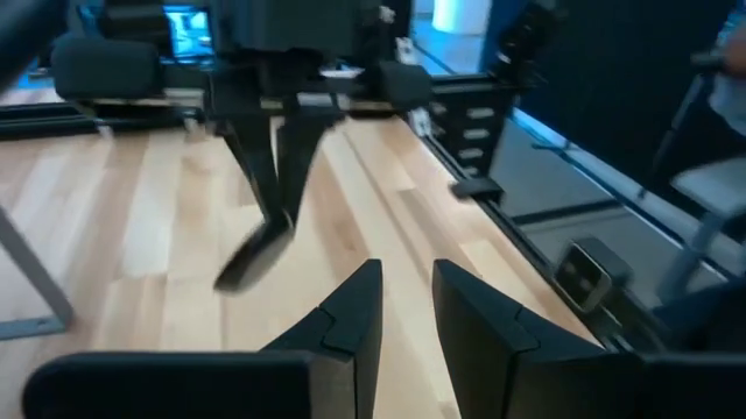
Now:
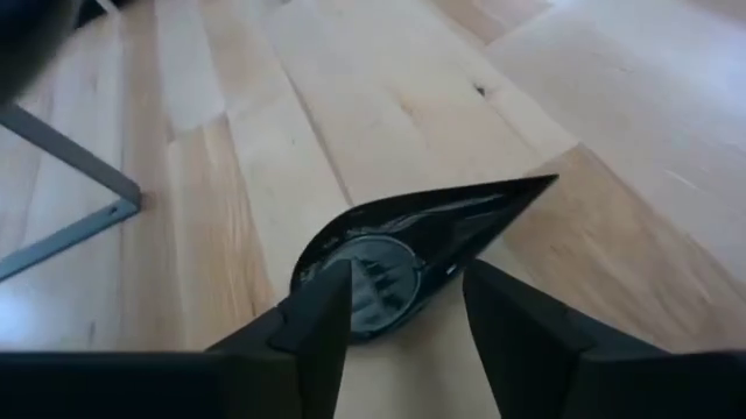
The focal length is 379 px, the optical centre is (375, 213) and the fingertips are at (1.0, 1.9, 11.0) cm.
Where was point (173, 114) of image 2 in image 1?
[124, 257]
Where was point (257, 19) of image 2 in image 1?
[218, 207]
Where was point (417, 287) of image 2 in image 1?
out of view
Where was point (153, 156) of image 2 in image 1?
[95, 288]
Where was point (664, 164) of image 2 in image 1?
out of view
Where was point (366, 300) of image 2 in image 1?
out of view
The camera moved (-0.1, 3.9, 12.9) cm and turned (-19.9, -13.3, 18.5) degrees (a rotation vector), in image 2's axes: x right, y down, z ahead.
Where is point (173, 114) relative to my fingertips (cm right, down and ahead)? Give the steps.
In image 1: (124, 257)
Lens distortion: small
Without the rotation = (124, 257) rotated by (19.9, 13.3, -18.5) degrees = (240, 184)
Parallax in y = 184 - 114 = 70 px
Pixels from centre = 184 - 213 = -29 px
Depth = (focal length · move down - pixels from centre · move ahead) / parallax = (379 · 3.9 - (-29) · 12.9) / 70 = (1478.1 - (-374.1)) / 70 = 1852.2 / 70 = 26.5 cm
Right of the camera ≈ -14.3 cm
Down from the camera ≈ -7.0 cm
From the fingertips = (right, down, depth) - fingertips = (-14.3, -7.0, 26.5) - (1.0, 1.9, 11.0) = (-15.3, -8.9, 15.5) cm
If I closed now, would that point be between the fingertips? no
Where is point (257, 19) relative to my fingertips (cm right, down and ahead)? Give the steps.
In image 1: (218, 207)
Lens distortion: small
Without the rotation = (218, 207) rotated by (19.9, 13.3, -18.5) degrees = (293, 113)
Parallax in y = 113 - 19 = 94 px
Pixels from centre = 113 - 213 = -100 px
Depth = (focal length · move down - pixels from centre · move ahead) / parallax = (379 · 3.9 - (-100) · 12.9) / 94 = (1478.1 - (-1290)) / 94 = 2768.1 / 94 = 29.4 cm
Right of the camera ≈ -9.3 cm
Down from the camera ≈ -15.2 cm
From the fingertips = (right, down, depth) - fingertips = (-9.3, -15.2, 29.4) - (1.0, 1.9, 11.0) = (-10.3, -17.1, 18.4) cm
If I closed now, would that point be between the fingertips? no
